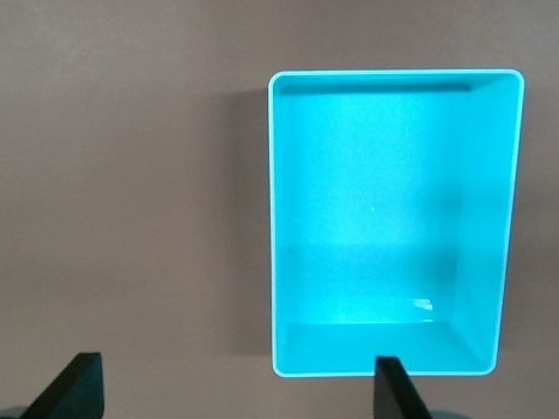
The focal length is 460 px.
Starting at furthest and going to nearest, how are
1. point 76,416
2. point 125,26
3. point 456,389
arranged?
point 456,389 > point 125,26 > point 76,416

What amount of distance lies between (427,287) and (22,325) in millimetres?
519

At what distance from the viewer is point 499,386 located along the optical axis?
0.612 meters

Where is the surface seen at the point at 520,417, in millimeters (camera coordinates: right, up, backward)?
(320, -276, -623)

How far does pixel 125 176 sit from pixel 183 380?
0.278 metres

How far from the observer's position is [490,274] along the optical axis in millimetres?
496

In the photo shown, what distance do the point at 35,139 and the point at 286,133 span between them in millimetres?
295

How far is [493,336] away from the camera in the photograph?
490 mm

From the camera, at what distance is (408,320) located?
0.588m

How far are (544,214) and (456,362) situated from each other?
207 mm

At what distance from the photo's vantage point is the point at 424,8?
498mm

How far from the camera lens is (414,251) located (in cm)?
56.6

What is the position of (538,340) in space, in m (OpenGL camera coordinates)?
(0.330, -0.167, -0.596)

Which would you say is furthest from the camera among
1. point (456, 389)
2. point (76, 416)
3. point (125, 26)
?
point (456, 389)

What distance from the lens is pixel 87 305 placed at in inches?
23.09

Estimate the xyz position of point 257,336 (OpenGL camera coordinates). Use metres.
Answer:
(-0.028, -0.163, -0.596)

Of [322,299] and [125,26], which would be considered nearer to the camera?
[125,26]

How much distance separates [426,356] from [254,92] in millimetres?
352

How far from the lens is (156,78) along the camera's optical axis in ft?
1.698

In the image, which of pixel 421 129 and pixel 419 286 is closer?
pixel 421 129

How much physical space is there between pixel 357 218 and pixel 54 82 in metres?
0.385

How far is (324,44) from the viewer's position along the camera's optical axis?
0.508m

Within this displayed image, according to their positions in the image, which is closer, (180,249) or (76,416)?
(76,416)
